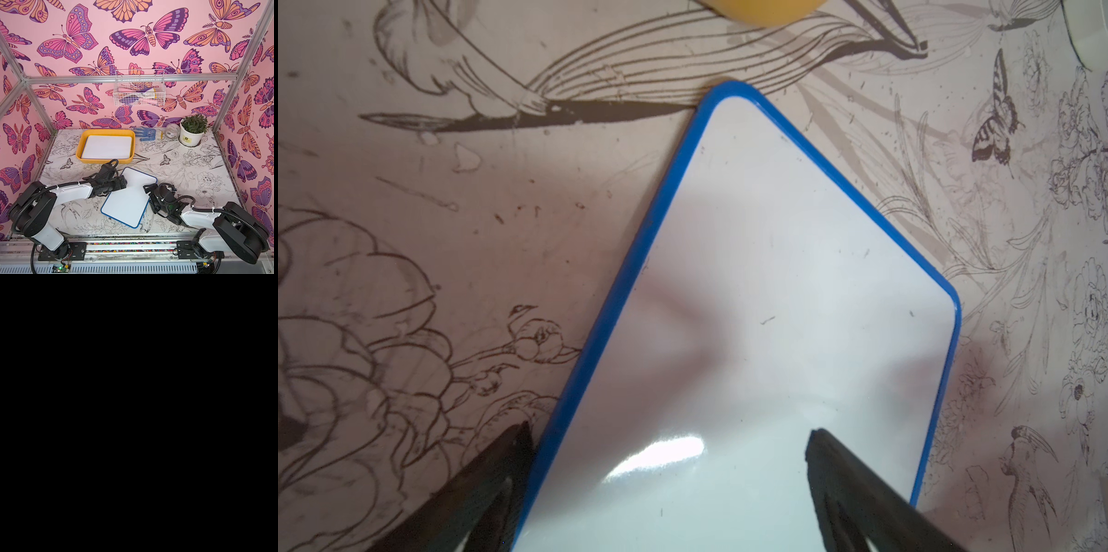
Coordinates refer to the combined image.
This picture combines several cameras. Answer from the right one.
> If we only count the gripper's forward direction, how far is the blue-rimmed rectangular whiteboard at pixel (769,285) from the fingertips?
5.5 cm
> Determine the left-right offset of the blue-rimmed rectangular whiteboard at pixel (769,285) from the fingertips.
Right 4.3 cm
